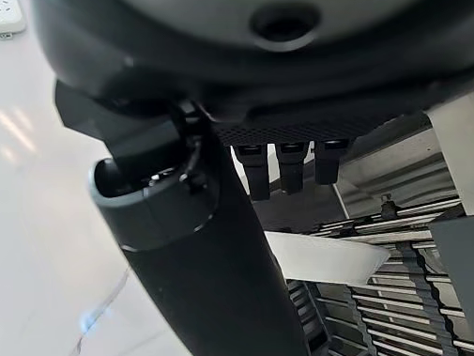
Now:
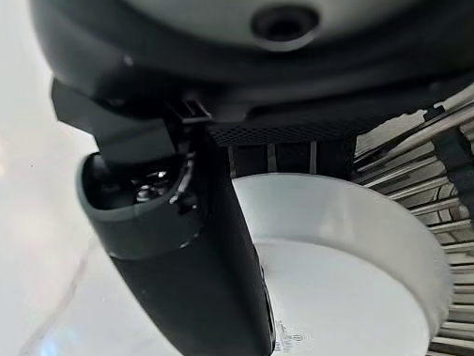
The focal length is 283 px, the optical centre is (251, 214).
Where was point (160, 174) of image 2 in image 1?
on the gripper
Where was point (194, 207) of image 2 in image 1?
on the gripper
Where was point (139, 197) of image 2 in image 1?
on the gripper
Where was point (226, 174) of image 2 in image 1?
on the gripper
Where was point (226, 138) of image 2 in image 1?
on the gripper
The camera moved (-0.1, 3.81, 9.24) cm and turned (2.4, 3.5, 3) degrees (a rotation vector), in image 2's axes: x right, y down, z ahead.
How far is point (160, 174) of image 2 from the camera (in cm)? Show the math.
Match in image 1: it moves with the camera, so can't triangulate
Estimated depth ≈ 5.7 cm
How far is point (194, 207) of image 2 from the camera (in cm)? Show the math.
Match in image 1: it moves with the camera, so can't triangulate
Estimated depth ≈ 5.5 cm
